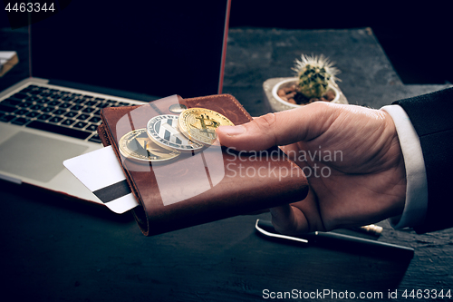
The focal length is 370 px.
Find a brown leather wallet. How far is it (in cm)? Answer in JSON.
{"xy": [201, 172], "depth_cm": 23.0}
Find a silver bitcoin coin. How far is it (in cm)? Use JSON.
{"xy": [169, 134], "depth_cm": 24.8}
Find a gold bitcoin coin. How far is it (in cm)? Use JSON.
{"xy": [144, 148], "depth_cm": 23.9}
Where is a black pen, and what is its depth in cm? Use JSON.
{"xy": [340, 241], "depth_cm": 27.7}
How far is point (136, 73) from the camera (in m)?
0.383
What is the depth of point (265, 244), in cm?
27.7
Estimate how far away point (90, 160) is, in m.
0.241
